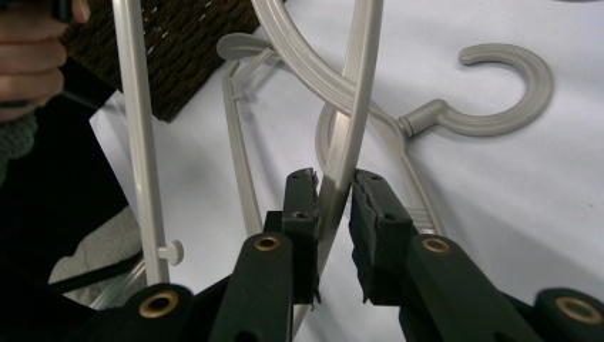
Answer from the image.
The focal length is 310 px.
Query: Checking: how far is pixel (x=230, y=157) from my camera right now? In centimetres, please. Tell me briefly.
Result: Roughly 26.8 cm from the viewpoint.
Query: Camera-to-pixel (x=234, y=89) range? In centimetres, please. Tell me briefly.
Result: Roughly 31.0 cm.
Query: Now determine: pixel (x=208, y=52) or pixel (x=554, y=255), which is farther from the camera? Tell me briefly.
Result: Pixel (x=208, y=52), it's more distant.
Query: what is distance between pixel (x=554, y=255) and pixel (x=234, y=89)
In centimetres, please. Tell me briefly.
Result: Somewhere around 27.7 cm.
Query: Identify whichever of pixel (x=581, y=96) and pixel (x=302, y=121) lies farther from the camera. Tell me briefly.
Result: It's pixel (x=302, y=121).
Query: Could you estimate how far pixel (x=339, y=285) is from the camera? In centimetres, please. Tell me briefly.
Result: Close to 17.1 cm.
